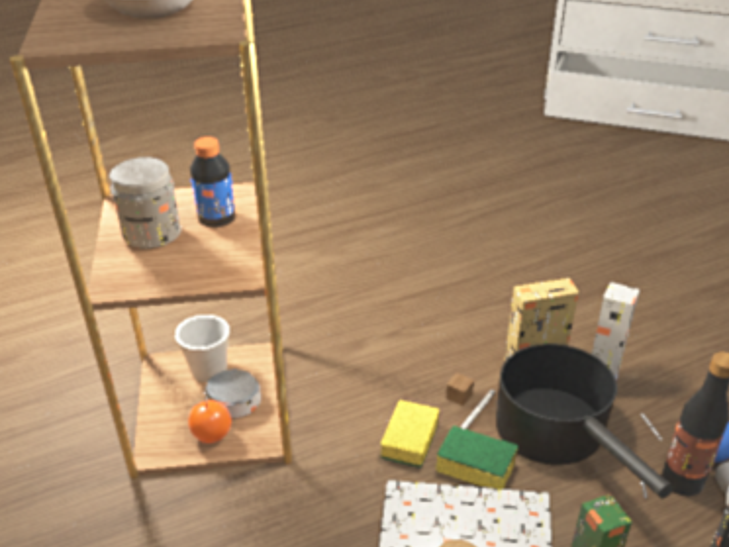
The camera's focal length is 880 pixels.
Please identify which of the surface at column 639, row 336 and the surface at column 451, row 473 is nearest the camera. Reply in plain English. -> The closer one is the surface at column 451, row 473.
How much distance separates the camera from the bottle @ column 212, row 185 (cm)? Round it. Reply in plain English. -> About 118cm from the camera.
Where along the depth axis is the surface at column 690, row 412, counting from the camera (cm)? Round it. Reply in plain English. -> It's about 116cm away.
If I'm looking through this camera, how far away is the surface at column 722, row 459 (cm)? Round it. Reply in plain English. -> 125cm from the camera.
